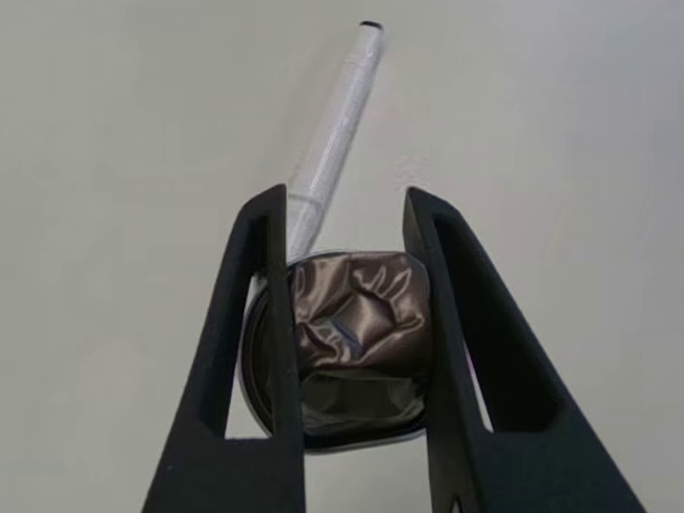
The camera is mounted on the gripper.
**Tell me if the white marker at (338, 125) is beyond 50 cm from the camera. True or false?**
false

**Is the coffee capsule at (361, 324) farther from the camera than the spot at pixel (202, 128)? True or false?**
false

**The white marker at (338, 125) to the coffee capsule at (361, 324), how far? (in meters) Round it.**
about 0.22 m

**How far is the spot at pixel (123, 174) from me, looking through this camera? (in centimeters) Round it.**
about 30 cm

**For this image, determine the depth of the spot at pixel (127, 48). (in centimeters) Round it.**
about 35 cm

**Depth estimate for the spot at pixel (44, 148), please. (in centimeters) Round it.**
about 31 cm

